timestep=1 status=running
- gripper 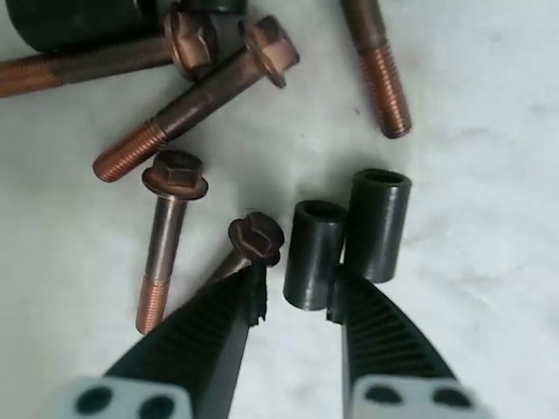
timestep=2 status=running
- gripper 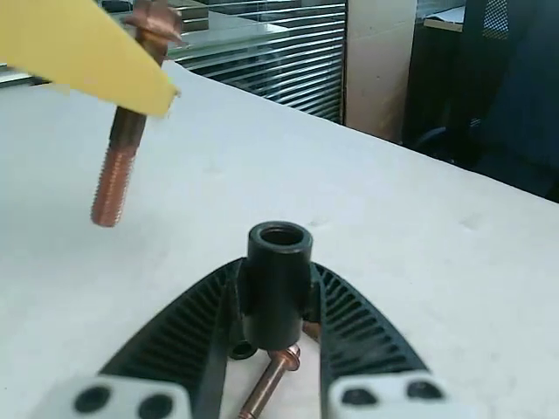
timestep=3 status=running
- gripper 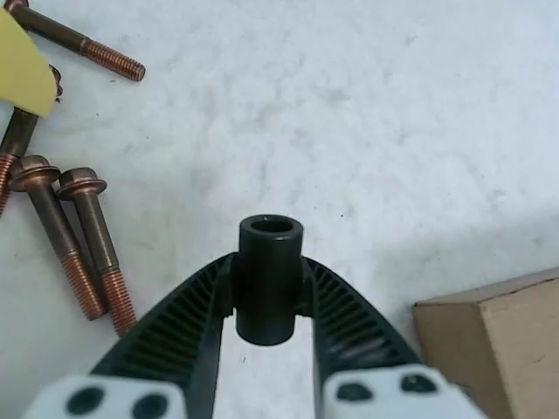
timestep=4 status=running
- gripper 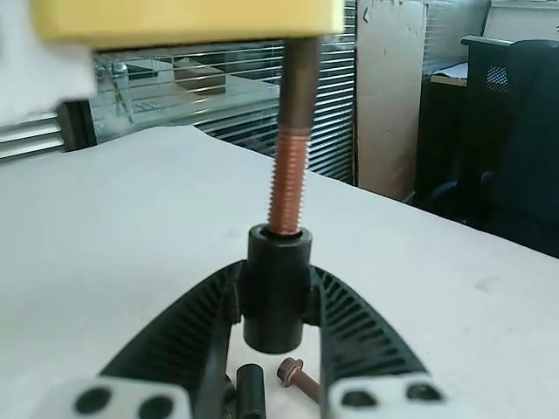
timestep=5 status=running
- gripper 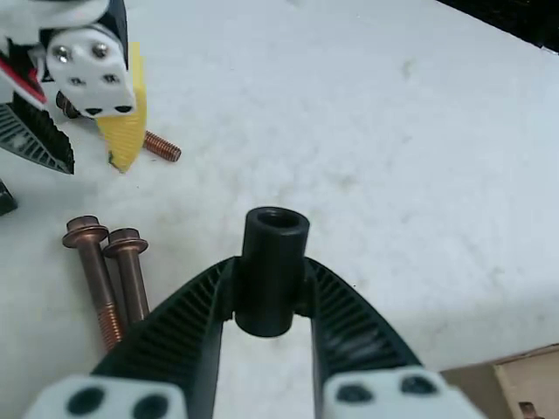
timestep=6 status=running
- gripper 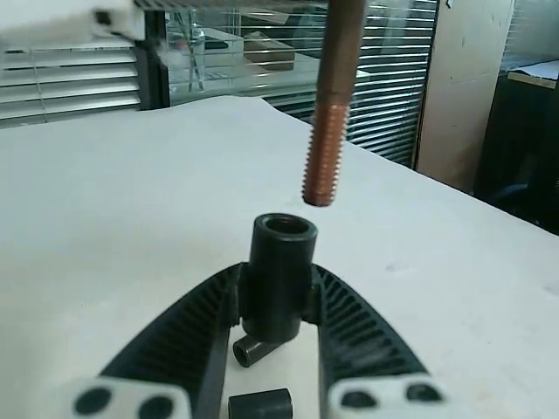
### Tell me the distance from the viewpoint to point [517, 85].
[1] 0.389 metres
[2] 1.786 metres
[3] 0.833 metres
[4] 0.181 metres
2

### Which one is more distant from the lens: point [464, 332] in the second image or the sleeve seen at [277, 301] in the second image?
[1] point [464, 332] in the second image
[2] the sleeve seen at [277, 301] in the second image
1

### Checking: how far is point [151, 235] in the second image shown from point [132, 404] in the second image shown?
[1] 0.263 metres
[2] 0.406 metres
1

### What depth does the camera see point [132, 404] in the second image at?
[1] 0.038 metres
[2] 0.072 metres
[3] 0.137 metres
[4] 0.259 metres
2

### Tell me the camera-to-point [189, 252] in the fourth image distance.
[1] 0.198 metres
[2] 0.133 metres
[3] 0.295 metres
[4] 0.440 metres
4

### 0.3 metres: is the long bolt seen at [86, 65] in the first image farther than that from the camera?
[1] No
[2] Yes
1

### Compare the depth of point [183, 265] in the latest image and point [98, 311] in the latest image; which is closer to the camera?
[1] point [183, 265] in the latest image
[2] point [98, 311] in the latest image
2

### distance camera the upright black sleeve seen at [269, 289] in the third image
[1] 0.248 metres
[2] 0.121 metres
2

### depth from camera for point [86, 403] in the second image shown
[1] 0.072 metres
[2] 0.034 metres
1

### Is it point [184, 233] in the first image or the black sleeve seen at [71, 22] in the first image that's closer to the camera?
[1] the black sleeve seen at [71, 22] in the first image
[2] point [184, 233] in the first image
1

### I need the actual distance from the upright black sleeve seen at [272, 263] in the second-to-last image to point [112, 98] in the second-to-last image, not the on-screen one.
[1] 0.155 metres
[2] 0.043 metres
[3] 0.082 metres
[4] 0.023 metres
3

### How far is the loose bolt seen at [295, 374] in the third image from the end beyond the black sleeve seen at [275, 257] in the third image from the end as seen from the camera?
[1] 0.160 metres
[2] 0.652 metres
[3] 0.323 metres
1

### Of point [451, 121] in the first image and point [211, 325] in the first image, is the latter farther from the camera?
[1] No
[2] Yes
1

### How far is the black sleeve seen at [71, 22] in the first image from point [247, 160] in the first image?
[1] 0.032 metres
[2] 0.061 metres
2

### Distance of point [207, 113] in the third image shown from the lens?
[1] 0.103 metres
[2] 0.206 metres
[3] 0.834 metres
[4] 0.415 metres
2

